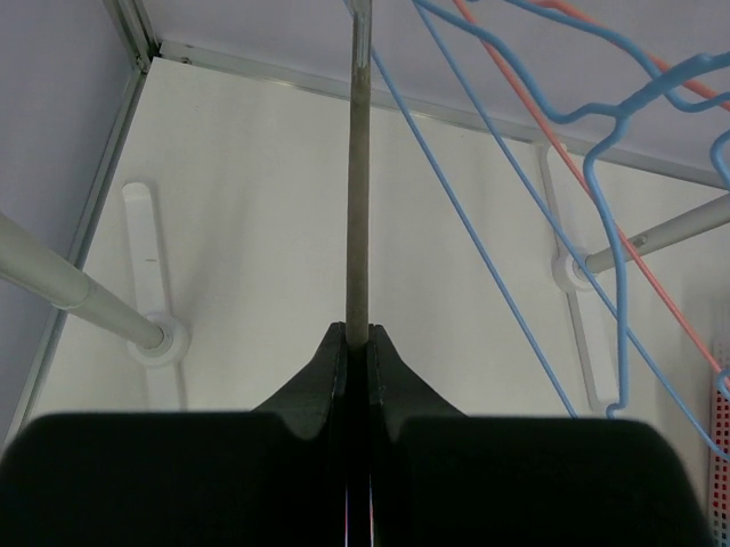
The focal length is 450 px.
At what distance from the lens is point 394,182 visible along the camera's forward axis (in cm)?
58.8

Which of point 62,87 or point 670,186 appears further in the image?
point 670,186

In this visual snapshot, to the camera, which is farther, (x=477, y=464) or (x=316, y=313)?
(x=316, y=313)

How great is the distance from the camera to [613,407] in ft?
1.742

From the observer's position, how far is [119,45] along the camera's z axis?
553mm

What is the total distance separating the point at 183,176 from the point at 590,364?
1.813 feet

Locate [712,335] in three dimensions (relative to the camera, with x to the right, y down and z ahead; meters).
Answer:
(0.481, 0.081, 0.611)

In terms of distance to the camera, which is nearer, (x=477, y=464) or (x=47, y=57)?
(x=477, y=464)

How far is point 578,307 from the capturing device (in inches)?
22.26

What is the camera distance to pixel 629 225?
2.095ft

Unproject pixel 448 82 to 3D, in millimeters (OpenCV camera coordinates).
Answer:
(111, -264, 599)

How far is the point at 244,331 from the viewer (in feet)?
1.655

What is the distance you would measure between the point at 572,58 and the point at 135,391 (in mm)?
627

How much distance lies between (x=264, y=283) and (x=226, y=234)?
7.5cm

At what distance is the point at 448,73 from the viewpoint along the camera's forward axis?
1.915ft

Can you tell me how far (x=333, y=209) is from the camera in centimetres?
56.3

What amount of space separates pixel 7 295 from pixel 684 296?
2.703 ft

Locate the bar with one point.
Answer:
(358, 171)
